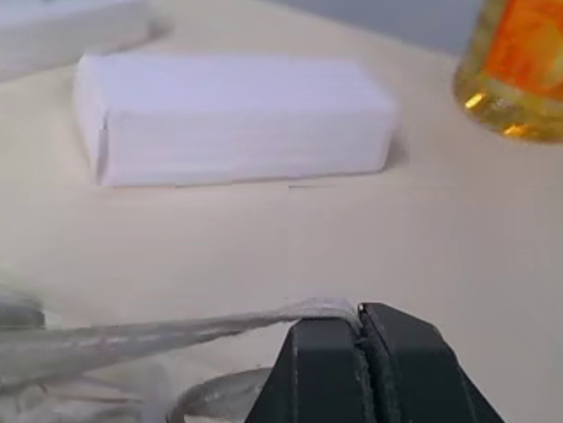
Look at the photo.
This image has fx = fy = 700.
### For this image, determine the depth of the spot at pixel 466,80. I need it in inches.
18.9

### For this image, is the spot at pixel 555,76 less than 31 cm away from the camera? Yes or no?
No.

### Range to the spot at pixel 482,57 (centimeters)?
46.8

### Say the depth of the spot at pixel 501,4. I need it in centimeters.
45.1

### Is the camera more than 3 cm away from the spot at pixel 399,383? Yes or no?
Yes.

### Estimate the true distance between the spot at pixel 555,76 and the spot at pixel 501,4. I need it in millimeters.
58

